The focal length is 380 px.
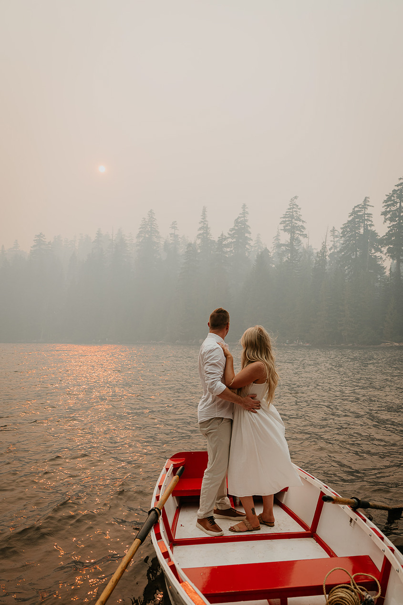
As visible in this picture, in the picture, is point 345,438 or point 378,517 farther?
point 345,438

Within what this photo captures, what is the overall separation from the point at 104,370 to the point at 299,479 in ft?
91.2

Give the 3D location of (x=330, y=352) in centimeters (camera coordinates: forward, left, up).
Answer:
(5022, -1698, -658)

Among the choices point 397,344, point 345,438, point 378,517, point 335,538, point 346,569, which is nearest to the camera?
point 346,569

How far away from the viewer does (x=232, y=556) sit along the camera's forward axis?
407 cm

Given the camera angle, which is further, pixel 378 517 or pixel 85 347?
pixel 85 347

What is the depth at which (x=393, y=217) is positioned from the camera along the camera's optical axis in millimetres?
71812

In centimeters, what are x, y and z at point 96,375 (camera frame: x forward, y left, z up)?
(2795, 771, -530)

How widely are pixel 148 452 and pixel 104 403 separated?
316 inches

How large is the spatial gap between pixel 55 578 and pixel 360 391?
18.6 metres

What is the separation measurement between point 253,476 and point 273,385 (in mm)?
1057

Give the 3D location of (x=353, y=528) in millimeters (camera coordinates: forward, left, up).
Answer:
(4012, -1597, -2373)

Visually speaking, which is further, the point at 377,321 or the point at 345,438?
the point at 377,321

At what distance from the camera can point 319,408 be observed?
635 inches

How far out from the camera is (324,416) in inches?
581

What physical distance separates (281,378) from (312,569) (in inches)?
901

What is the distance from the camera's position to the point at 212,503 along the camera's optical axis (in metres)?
4.41

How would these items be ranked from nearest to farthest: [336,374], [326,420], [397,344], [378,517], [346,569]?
[346,569] < [378,517] < [326,420] < [336,374] < [397,344]

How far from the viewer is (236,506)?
5430 millimetres

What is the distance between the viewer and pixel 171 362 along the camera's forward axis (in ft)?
126

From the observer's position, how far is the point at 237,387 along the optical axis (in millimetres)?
4285

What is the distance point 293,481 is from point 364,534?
89 cm

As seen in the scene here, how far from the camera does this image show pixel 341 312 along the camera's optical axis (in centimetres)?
6750
